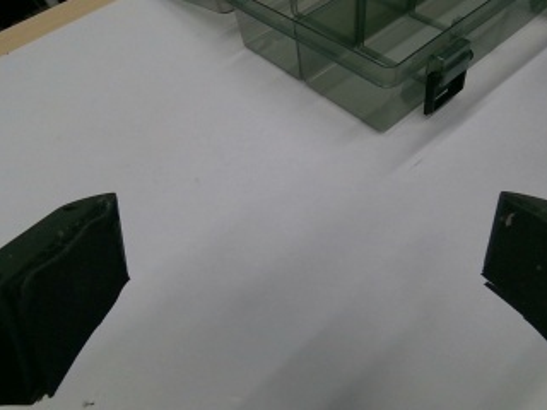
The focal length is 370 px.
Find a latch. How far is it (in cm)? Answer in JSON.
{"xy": [448, 64], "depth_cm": 17.2}
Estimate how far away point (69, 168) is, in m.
0.213
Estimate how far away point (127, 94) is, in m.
0.246
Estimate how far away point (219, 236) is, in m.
0.174
